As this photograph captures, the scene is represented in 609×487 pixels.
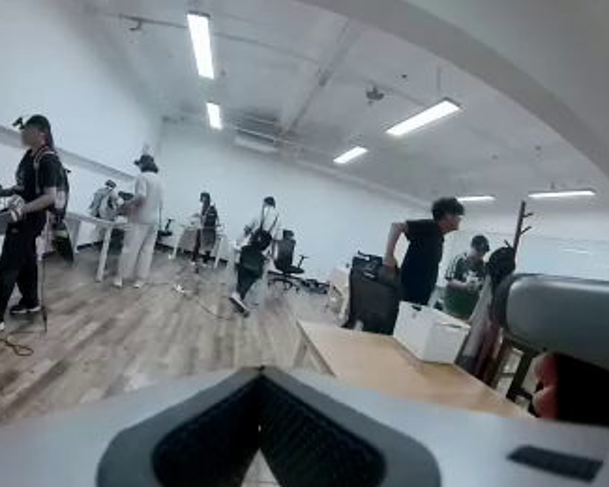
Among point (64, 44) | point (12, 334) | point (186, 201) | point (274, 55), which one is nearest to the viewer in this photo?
point (12, 334)

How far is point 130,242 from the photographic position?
237.5 centimetres

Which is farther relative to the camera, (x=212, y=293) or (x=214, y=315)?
(x=212, y=293)

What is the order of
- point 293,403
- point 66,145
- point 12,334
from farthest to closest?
point 66,145 > point 12,334 > point 293,403

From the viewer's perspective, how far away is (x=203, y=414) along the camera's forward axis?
7.1cm

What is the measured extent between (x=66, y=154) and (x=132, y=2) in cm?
154.2

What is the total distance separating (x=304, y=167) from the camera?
460.7 cm

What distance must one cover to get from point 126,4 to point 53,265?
2.549 meters

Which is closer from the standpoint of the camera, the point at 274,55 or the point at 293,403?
the point at 293,403

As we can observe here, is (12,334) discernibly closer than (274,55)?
Yes

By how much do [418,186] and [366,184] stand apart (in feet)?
3.480

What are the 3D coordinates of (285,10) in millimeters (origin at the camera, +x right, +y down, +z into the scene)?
(-87, -1940, 1944)

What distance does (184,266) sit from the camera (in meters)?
3.706

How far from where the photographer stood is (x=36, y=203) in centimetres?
113.9

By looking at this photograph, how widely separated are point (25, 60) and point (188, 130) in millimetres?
2967

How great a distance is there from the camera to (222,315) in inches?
108.43

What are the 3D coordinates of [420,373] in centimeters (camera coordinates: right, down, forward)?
(52.3, 56.9, 117.7)

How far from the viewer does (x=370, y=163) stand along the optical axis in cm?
487.2

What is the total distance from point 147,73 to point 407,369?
409.3 centimetres

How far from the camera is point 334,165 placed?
4732mm

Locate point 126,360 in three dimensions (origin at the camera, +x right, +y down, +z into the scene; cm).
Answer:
(-108.2, 75.1, 147.0)

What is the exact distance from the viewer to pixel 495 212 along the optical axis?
5.054 m

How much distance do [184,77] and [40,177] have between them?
2651 mm
